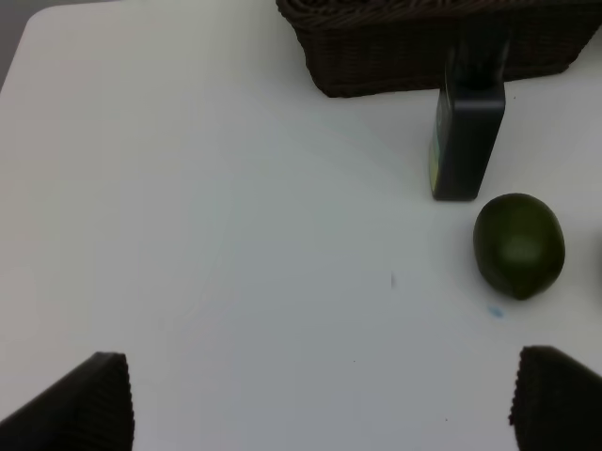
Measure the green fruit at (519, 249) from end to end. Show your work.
Actual span ≈ 7.3 cm
Edge pixels: (506, 194), (531, 296)
Apparent span = √((531 - 506)² + (296 - 194)²) = 105 px
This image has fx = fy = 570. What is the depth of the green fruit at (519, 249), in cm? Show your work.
Depth = focal length × actual span / apparent span = 570 × 7.3 / 105 = 39.6 cm
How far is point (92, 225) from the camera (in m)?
0.445
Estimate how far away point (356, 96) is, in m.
0.516
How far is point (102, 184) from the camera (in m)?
0.469
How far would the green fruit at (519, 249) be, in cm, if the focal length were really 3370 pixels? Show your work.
Depth = focal length × actual span / apparent span = 3370 × 7.3 / 105 = 234.3 cm
